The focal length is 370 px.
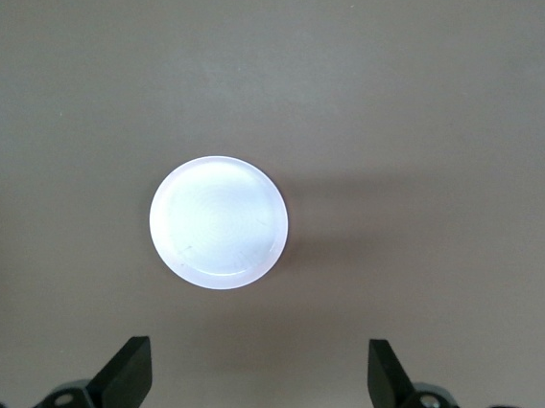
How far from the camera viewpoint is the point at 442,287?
524 mm

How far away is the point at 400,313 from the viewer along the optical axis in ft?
1.751

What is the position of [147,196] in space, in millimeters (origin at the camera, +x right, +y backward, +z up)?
(-169, -510, 10)

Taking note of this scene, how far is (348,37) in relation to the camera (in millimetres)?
462

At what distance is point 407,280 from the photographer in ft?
1.716

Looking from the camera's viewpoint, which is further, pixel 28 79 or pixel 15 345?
pixel 15 345

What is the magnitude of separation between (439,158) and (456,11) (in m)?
0.181

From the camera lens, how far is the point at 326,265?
522 millimetres

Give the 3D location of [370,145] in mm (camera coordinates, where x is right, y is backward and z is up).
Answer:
(130, -487, 78)

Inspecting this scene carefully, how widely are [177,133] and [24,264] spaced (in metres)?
0.291

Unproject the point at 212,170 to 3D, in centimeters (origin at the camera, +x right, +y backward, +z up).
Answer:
(-7.9, -49.6, 4.4)

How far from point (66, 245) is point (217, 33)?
35.4cm

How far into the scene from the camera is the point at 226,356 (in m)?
0.555

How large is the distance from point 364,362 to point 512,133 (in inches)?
15.22

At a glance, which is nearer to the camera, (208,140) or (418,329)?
(208,140)

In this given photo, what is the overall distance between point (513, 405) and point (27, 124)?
0.817 m

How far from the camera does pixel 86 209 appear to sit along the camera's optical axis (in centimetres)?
51.5

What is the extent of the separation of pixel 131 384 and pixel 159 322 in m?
0.444

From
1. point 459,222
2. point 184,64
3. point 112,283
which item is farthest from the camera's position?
point 112,283

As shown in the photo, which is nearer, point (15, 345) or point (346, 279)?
point (346, 279)

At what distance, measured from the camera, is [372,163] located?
1.614ft

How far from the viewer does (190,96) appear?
1.581ft

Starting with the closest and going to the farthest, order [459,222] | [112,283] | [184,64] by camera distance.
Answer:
[184,64], [459,222], [112,283]
